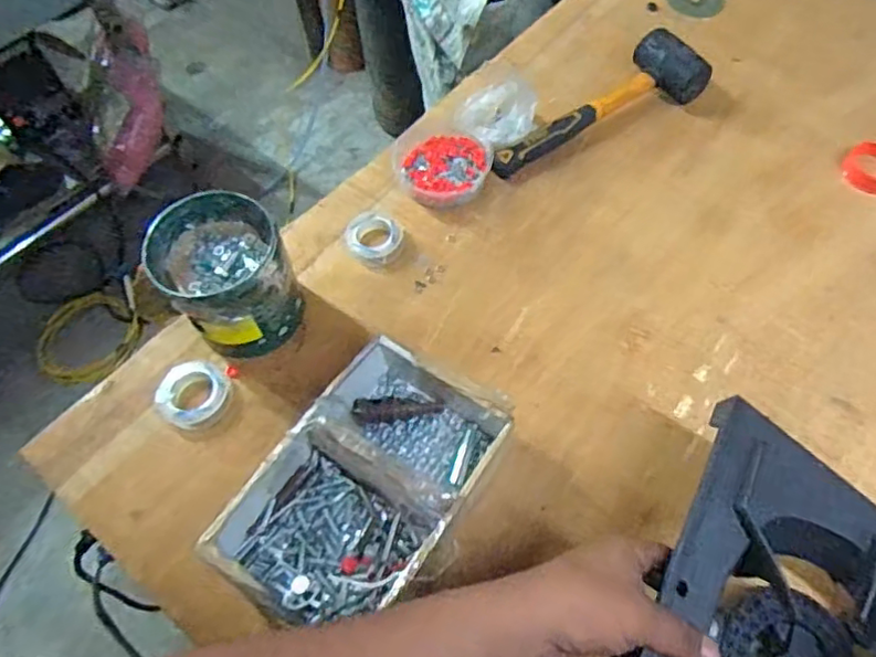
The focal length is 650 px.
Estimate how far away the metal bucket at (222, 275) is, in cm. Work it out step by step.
Edges: (166, 206), (293, 336)
Actual size ~ 17.3 cm
Apparent size = sqrt((293 - 166)**2 + (336 - 206)**2) = 182 px
Distance from the camera = focal length * actual size / apparent size = 650 * 17.3 / 182 = 61.8 cm
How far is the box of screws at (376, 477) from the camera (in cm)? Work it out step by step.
Edges: (462, 387), (267, 620)
Actual size ~ 25.2 cm
Apparent size = sqrt((462 - 267)**2 + (620 - 387)**2) = 304 px
Distance from the camera = focal length * actual size / apparent size = 650 * 25.2 / 304 = 53.9 cm
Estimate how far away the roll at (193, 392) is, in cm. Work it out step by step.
Edges: (153, 397), (232, 397)
Actual size ~ 7.4 cm
Apparent size = 232 - 153 = 79 px
Distance from the camera = focal length * actual size / apparent size = 650 * 7.4 / 79 = 60.9 cm
